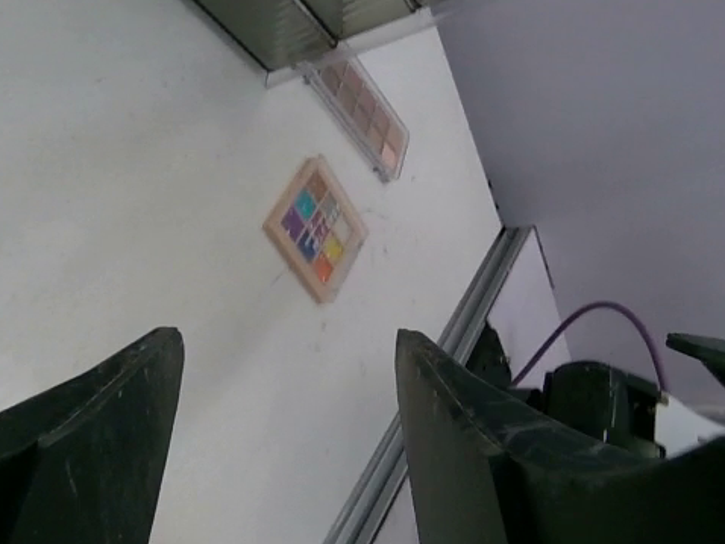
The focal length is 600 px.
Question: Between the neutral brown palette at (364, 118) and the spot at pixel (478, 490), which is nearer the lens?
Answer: Weighing the spot at pixel (478, 490) against the neutral brown palette at (364, 118) for camera distance, the nearer is the spot at pixel (478, 490).

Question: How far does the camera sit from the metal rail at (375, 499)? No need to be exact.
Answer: The metal rail at (375, 499) appears at a camera distance of 17 inches.

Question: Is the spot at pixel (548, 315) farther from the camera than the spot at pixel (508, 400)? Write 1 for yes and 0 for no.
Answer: 1

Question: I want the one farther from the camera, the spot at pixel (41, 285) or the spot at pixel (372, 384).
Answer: As for the spot at pixel (41, 285) and the spot at pixel (372, 384), the farther away is the spot at pixel (372, 384).

